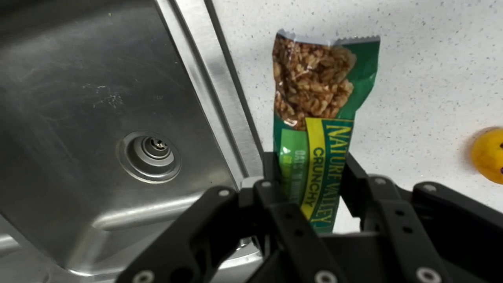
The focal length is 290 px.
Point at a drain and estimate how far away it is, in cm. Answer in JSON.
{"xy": [147, 152], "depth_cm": 55.2}
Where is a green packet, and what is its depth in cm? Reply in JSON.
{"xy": [325, 71], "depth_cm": 12.3}
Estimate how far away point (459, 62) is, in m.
0.29
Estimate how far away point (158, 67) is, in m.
0.43
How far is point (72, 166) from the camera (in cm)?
53.4
